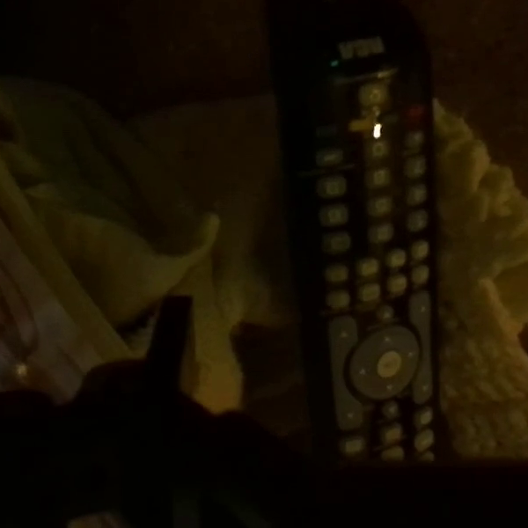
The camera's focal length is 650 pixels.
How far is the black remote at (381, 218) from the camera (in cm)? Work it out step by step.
True span ≈ 4.6 cm
Opposite edges: (288, 228), (437, 213)
Span in pixels = √((437 − 288)² + (228 − 213)²) = 150 px
Distance = focal length × true span / span in pixels = 650 × 4.6 / 150 = 19.9 cm
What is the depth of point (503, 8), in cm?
20.3
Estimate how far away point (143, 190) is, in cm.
22.7
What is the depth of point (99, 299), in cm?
18.7
